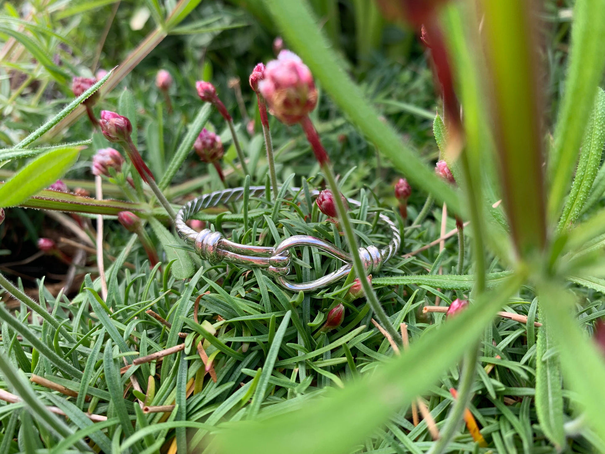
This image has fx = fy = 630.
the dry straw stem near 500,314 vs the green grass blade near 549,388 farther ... The dry straw stem.
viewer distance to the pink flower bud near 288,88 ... 11.6 cm.
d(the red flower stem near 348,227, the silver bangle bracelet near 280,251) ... 6.0 cm.
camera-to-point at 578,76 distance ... 13.8 cm.
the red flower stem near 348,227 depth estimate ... 12.8 cm.
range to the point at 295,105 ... 11.7 cm.
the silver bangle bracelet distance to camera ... 18.5 cm.
